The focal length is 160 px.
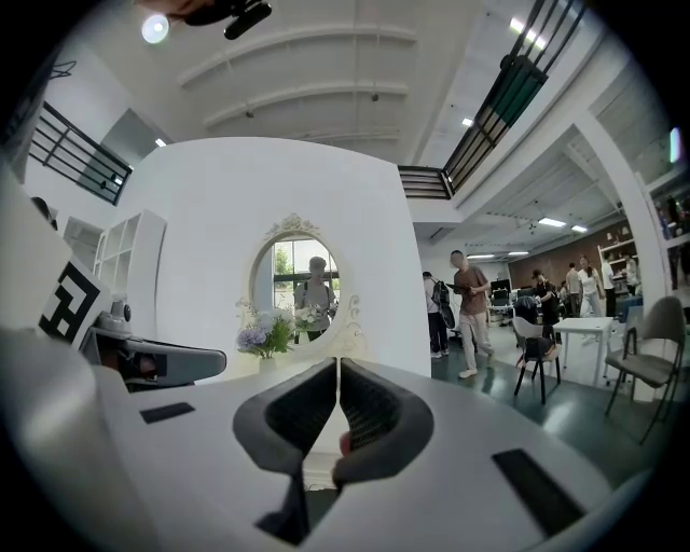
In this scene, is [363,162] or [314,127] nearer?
[363,162]

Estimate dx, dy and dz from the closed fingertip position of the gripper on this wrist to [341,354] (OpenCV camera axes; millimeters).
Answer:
(-2, 295, 590)

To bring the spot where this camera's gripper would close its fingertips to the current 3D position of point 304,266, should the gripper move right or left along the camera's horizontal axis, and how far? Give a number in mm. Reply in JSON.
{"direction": "left", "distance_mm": 183}

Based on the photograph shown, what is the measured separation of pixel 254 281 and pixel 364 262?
1.832 ft

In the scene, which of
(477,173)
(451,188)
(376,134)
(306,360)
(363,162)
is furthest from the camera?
(376,134)

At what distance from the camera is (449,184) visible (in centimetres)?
246.0

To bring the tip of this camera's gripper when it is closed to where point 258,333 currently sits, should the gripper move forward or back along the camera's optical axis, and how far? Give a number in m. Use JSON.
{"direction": "forward", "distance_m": 0.286}

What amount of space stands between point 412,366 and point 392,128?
5077 millimetres

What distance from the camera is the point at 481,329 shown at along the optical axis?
1599mm

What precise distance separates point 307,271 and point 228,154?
1.127 metres

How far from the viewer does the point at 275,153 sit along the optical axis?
3.006ft

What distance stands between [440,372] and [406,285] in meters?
2.013

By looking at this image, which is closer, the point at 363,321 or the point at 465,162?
the point at 363,321

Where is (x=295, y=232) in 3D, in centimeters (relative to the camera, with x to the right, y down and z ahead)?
(-23.8, -22.5, 78.8)

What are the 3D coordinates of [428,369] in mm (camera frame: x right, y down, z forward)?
(437, 472, 716)

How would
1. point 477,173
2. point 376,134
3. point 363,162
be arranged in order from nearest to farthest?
point 363,162, point 477,173, point 376,134

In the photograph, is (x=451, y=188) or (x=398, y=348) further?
(x=451, y=188)

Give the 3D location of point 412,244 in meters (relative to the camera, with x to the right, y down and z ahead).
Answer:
(0.372, -0.177, 0.830)

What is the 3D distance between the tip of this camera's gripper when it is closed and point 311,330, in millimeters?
671

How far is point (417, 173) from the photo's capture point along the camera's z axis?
2649 millimetres

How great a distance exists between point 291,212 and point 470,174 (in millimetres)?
2836

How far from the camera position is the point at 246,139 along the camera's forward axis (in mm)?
943

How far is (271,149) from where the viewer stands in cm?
92.6

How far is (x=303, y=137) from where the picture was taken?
10.684ft

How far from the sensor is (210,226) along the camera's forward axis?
776mm

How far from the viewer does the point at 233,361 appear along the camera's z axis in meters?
0.649

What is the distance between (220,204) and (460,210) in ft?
10.143
